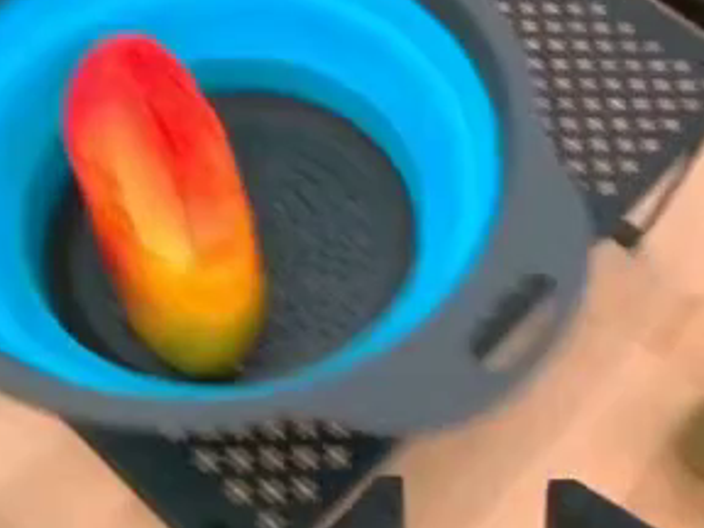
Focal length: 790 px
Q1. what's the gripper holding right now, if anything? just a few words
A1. nothing, it's empty

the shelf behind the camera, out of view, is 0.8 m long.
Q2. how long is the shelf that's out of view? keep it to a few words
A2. 0.8 m

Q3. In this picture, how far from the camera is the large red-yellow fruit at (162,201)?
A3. 24.0 centimetres

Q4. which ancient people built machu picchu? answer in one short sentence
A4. the inca built machu picchu.

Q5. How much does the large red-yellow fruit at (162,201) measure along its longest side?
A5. 11.5 centimetres

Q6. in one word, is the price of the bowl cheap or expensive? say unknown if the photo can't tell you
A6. unknown

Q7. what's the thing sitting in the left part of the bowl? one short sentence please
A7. it's a red, orange and yellow fruit that looks like a mango.

